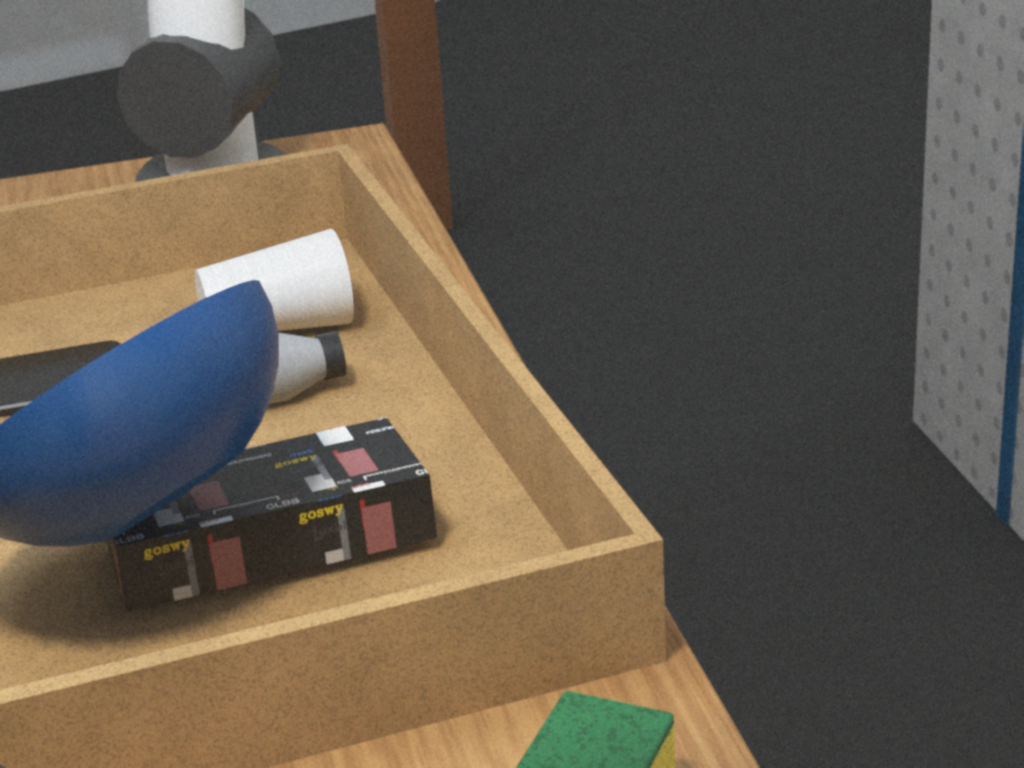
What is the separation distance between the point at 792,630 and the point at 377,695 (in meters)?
1.438

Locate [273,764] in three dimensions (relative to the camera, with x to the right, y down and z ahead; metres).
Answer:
(-0.116, 0.185, 0.948)

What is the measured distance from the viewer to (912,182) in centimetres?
348.9

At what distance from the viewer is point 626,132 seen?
3.787m

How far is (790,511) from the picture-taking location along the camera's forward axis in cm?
255.5

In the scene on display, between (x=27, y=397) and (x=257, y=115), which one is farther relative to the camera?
(x=257, y=115)

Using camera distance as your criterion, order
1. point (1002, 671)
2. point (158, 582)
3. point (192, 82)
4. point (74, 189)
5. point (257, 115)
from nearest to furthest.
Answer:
1. point (158, 582)
2. point (192, 82)
3. point (74, 189)
4. point (1002, 671)
5. point (257, 115)

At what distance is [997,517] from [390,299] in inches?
53.10

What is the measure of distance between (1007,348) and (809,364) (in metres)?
0.536

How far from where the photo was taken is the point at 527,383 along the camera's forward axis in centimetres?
112.0

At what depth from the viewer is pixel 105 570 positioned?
3.624 ft

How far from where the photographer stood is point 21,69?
4220mm

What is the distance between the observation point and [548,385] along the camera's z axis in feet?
9.510

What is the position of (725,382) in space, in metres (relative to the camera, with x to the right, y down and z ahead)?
(0.316, -0.002, 2.875)

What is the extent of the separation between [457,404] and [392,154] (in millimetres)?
454

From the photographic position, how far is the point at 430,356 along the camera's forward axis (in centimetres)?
131.3

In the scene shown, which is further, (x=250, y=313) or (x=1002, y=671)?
(x=1002, y=671)
